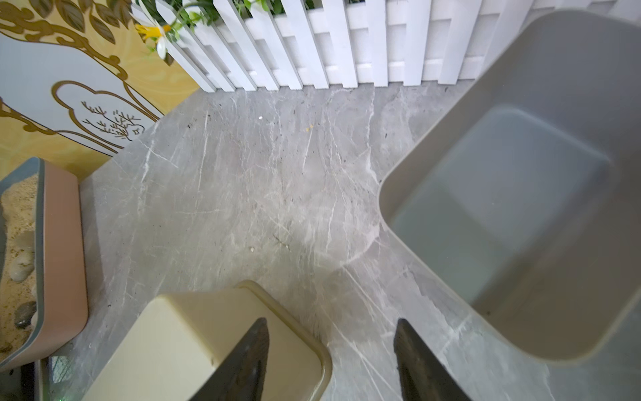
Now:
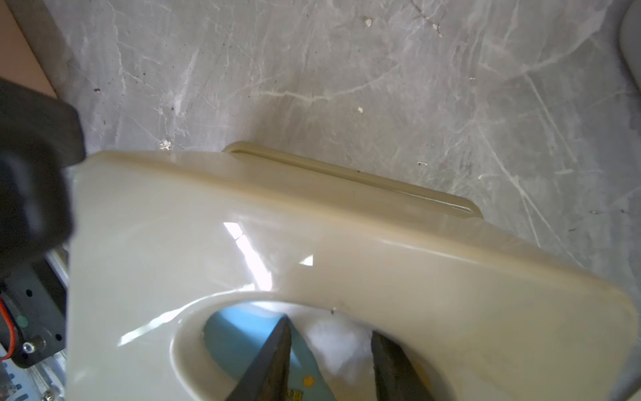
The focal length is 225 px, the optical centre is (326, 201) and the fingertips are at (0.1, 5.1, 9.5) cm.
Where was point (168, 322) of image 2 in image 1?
out of view
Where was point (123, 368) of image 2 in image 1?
out of view
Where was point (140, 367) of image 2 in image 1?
out of view
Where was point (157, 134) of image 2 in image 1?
[132, 331]
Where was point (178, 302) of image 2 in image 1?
out of view
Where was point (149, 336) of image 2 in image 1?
out of view
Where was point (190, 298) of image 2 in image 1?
out of view
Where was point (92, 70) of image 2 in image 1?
[110, 294]
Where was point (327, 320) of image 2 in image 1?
out of view
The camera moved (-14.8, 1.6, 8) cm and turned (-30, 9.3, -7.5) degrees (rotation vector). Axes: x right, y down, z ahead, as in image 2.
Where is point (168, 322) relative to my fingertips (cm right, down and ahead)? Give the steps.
Same point in image 1: out of view, so can't triangulate
Estimated depth ≈ 7.8 cm
Right of the camera ≈ -5.5 cm
Down from the camera ≈ 3.9 cm
Offset = (right, down, depth) - fingertips = (-5.5, 3.9, 7.8) - (0.1, 5.1, 9.5) = (-5.6, -1.2, -1.7) cm
If I closed now, would that point be between the fingertips? no
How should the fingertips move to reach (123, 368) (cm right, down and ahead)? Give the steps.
Same point in image 1: out of view, so can't triangulate
Estimated depth ≈ 8.4 cm
Right of the camera ≈ -7.6 cm
Down from the camera ≈ 5.8 cm
Offset = (right, down, depth) - fingertips = (-7.6, 5.8, 8.4) - (0.1, 5.1, 9.5) = (-7.7, 0.7, -1.1) cm
If I closed now, would that point be between the fingertips? no
